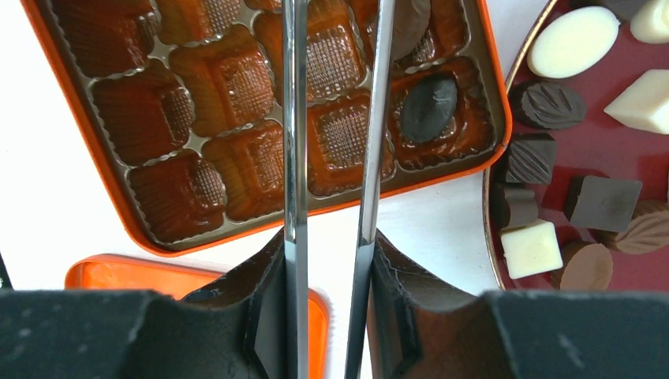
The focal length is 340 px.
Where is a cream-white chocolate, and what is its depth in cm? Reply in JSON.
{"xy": [574, 41], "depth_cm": 15.7}
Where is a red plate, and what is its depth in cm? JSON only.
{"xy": [605, 149], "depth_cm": 17.8}
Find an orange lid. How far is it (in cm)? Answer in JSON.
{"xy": [105, 272], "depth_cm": 23.8}
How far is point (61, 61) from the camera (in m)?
0.154
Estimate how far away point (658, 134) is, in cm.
17.4
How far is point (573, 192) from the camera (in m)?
0.177
